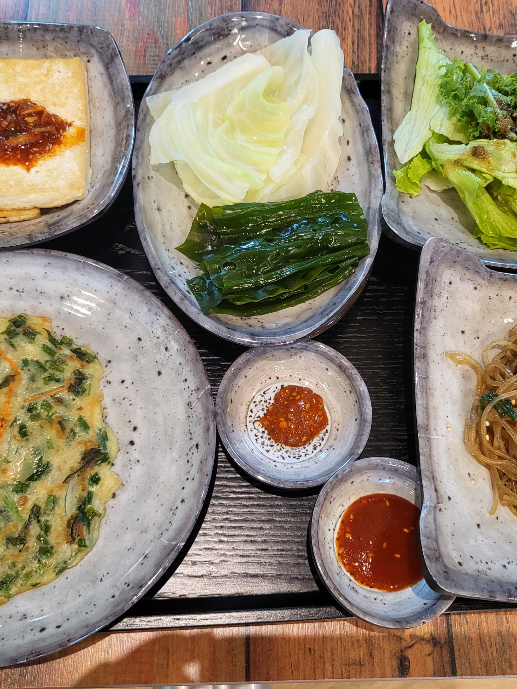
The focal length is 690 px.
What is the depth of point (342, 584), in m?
0.36
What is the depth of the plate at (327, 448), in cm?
39.9
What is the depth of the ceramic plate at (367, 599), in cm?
37.6
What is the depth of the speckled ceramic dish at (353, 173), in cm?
44.6
